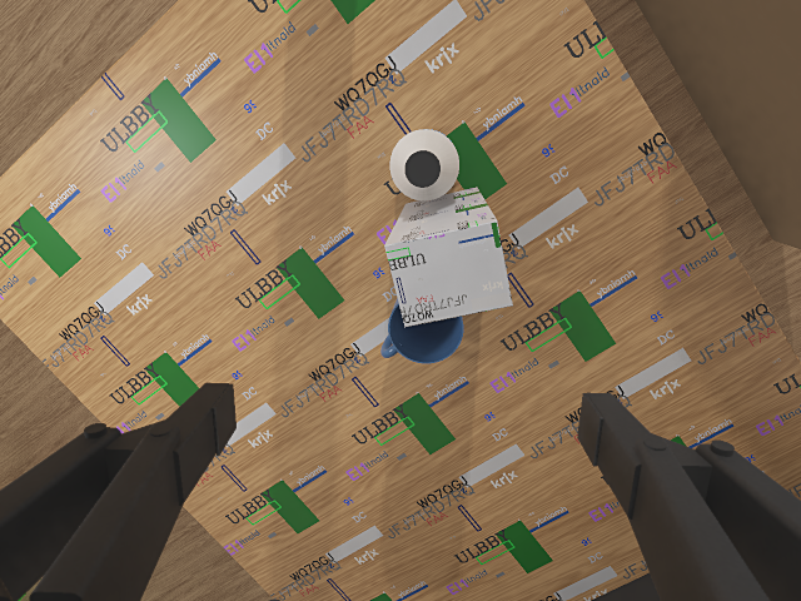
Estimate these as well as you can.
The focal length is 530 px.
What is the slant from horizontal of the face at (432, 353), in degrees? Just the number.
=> 88
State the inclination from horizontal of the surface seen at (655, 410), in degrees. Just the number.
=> 0
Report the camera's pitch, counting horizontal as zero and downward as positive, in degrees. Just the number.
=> 72
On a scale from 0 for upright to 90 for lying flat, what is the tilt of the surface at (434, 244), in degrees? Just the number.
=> 90
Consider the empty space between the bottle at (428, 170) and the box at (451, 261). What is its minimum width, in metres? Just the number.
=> 0.010
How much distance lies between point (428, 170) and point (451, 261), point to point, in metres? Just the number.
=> 0.098
